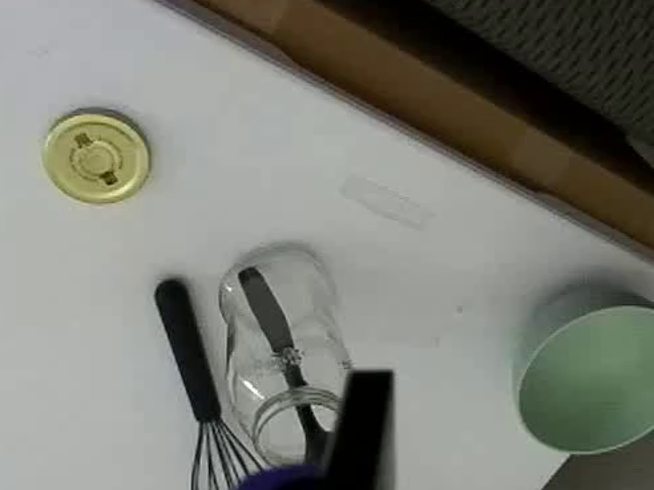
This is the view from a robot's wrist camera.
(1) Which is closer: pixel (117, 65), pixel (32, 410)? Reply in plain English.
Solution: Measured from the camera, the closer of pixel (117, 65) and pixel (32, 410) is pixel (117, 65).
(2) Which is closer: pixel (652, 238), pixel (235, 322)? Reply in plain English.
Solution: Measured from the camera, the closer of pixel (652, 238) and pixel (235, 322) is pixel (235, 322).
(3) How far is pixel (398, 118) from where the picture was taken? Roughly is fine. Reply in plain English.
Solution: The depth of pixel (398, 118) is 72 centimetres.
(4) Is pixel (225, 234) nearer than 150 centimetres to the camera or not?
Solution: yes
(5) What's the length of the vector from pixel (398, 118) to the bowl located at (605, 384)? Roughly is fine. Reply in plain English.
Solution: Going straight from pixel (398, 118) to the bowl located at (605, 384) covers 30 centimetres.
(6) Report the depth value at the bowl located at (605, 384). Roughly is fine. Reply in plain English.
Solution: Measured from the camera, the bowl located at (605, 384) is 82 centimetres away.
